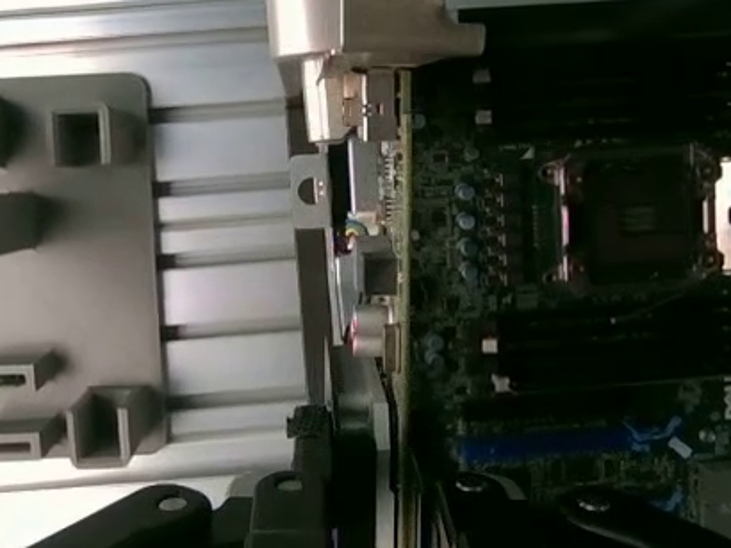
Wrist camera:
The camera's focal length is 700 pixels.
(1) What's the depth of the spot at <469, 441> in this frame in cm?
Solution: 38.6 centimeters
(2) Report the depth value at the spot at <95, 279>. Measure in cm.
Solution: 37.5 centimeters
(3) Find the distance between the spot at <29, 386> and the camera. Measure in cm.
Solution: 35.5 centimeters
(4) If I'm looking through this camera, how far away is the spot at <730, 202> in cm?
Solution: 36.8 centimeters
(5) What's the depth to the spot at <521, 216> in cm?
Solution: 37.0 centimeters
